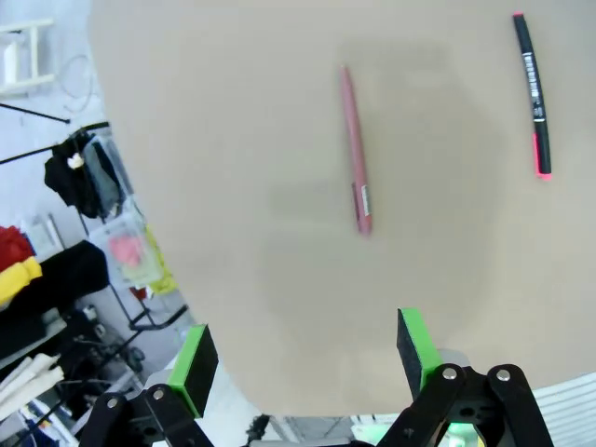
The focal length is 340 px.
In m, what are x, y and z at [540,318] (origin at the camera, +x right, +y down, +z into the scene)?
(0.235, 0.087, 0.265)

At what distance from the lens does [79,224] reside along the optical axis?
1786 millimetres

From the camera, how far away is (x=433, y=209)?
26.6 cm

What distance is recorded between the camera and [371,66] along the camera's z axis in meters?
0.24

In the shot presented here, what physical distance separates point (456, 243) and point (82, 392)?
9.746 ft

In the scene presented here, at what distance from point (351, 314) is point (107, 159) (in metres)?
1.52

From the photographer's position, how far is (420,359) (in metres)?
0.11

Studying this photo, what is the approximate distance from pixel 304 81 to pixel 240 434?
148.9 centimetres

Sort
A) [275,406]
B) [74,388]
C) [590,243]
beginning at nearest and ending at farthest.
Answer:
[590,243] → [275,406] → [74,388]

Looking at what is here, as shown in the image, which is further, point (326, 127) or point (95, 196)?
point (95, 196)

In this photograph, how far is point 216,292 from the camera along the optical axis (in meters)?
0.37

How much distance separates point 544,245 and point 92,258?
152.6 centimetres

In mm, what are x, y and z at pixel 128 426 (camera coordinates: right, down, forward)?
(-61, 69, 95)

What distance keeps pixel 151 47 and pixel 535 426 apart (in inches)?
15.48

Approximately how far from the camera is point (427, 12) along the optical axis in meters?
0.21

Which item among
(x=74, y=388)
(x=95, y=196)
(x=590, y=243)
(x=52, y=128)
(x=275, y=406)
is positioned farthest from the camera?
(x=74, y=388)

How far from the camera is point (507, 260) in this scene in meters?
0.26

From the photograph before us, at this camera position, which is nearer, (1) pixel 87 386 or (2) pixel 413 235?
(2) pixel 413 235

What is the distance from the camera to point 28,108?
5.414ft

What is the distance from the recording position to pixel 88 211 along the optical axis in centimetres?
145.4

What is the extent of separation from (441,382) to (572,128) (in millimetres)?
245

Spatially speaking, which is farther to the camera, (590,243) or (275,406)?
(275,406)

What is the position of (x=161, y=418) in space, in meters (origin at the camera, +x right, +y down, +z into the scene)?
(-0.046, 0.062, 0.093)
